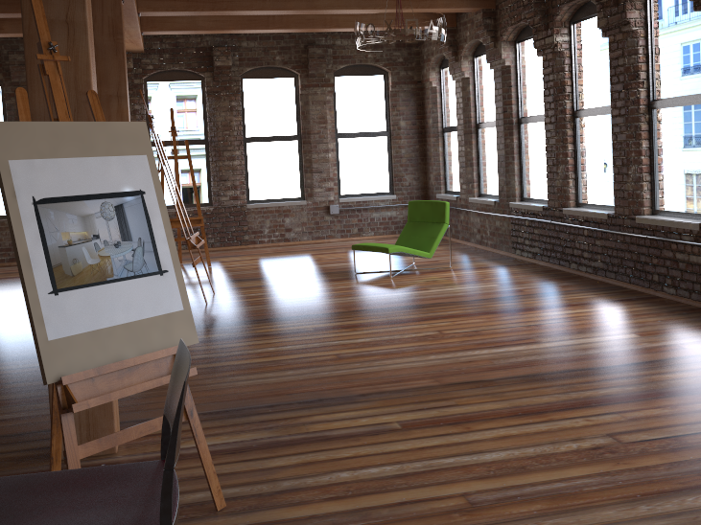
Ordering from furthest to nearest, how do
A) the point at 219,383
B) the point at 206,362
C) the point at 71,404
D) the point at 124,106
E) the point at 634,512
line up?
the point at 124,106, the point at 206,362, the point at 219,383, the point at 634,512, the point at 71,404

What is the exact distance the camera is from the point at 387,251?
932 centimetres

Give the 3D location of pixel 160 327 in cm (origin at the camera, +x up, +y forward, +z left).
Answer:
(-25, 339, 75)

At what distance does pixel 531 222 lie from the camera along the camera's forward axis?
1002 centimetres

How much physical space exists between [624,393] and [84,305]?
117 inches

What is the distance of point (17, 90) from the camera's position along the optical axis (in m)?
3.15

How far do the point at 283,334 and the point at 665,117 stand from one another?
388 centimetres

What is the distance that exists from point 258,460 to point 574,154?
20.4 ft

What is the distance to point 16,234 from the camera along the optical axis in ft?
9.86

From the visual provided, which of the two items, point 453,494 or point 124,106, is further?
point 124,106

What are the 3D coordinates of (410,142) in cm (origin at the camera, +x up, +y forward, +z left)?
(198, 1384, -99)

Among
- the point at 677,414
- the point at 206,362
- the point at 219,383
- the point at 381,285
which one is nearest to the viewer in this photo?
the point at 677,414

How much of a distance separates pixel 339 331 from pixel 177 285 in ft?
10.9

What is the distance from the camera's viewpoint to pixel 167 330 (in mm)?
3411

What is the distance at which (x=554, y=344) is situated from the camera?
5.92 m

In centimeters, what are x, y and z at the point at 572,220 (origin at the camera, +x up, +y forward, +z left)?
(45, 901, -236)

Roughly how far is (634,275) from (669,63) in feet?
6.42

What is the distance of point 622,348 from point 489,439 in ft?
6.57

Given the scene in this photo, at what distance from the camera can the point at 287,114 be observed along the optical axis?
13.5 metres

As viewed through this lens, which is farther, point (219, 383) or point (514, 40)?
point (514, 40)

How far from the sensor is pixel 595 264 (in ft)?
28.2

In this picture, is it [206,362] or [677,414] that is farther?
[206,362]

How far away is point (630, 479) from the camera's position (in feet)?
11.6
